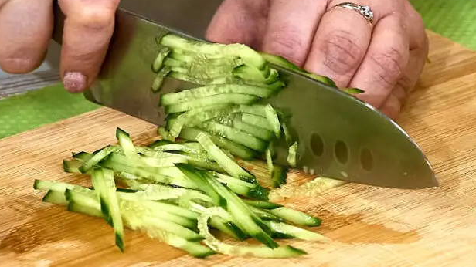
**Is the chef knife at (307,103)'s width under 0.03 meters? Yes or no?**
no

